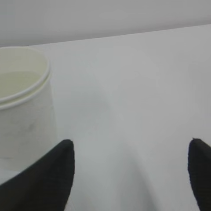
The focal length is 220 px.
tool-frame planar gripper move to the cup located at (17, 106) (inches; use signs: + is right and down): (-2.9, -0.7)
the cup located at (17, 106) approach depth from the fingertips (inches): 1.1
